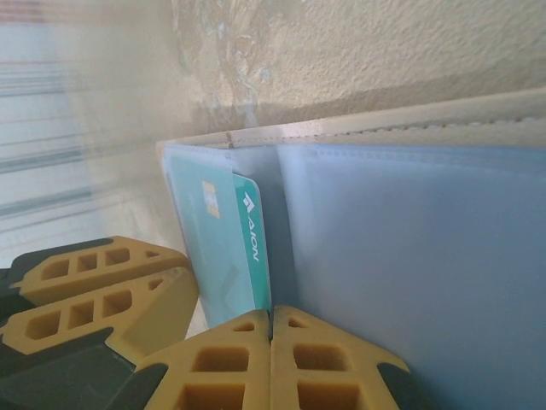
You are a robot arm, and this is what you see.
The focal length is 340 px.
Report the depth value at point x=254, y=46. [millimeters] 88 millimeters
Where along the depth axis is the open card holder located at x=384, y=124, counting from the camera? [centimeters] 6.2 centimeters
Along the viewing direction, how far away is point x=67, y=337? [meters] 0.107 meters
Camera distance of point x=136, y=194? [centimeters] 25.9 centimeters
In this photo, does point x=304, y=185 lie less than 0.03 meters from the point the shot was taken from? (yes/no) no
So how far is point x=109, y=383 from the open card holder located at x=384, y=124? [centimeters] 11.3 centimeters
